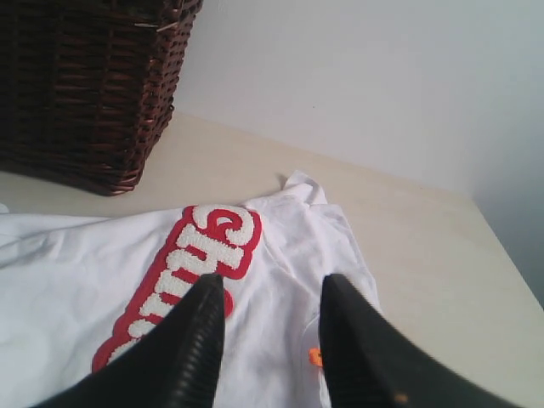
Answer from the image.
How far must I push the gripper forward so the fingertips line up with the basket at (89,68)? Tell me briefly.
Answer:
Estimated 31.4 cm.
Please state the horizontal and vertical adjustment that aligns the gripper's axis with the basket at (89,68). Tell me briefly.
Answer:
Needs 16.9 cm left and 3.9 cm up to point at the basket at (89,68).
How far past the fingertips, in the pointing direction, is the white T-shirt at (87,284)? Tell me briefly.
Answer:
The white T-shirt at (87,284) is 21.1 cm ahead.
What lateral offset do the fingertips have to make up to be aligned with the white T-shirt at (87,284)? Tell me briefly.
Answer:
Close to 15.6 cm left.
